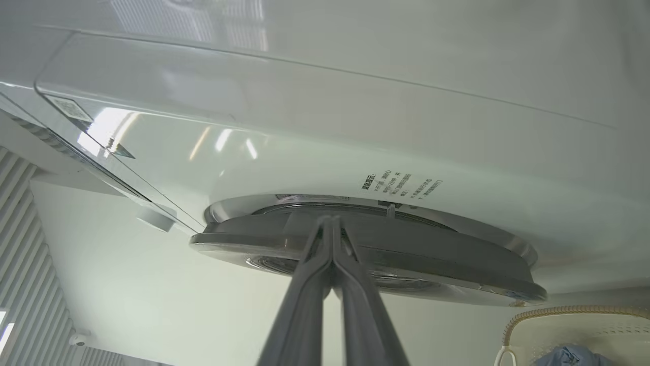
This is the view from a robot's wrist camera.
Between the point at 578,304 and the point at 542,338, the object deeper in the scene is the point at 542,338.
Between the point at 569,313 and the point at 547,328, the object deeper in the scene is the point at 547,328.
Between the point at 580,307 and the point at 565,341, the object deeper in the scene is the point at 565,341.
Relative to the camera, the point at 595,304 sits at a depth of 325 mm.
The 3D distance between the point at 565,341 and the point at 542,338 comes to 37 mm.
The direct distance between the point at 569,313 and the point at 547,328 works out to 80 mm.
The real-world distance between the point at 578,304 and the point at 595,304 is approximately 46 mm.
